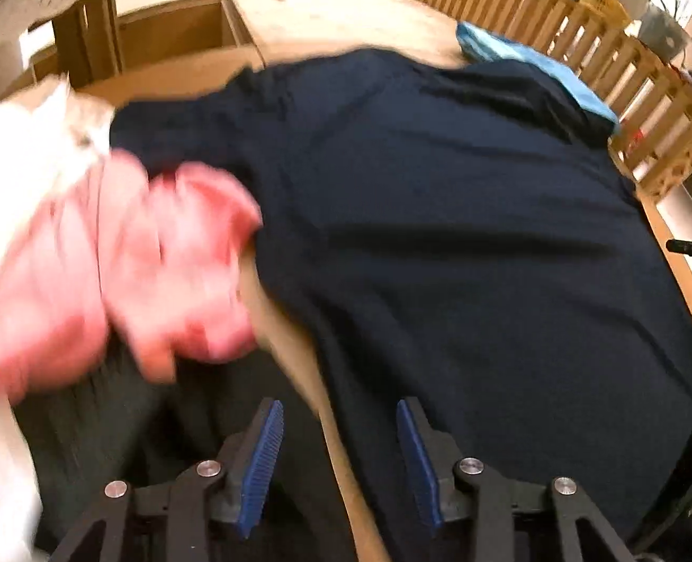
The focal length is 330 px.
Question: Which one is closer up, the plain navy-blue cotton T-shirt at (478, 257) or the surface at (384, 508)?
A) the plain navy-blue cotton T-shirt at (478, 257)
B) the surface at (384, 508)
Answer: B)

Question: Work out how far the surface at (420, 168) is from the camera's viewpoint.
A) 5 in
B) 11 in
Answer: B)

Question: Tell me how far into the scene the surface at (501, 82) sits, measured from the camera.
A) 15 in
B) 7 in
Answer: A)

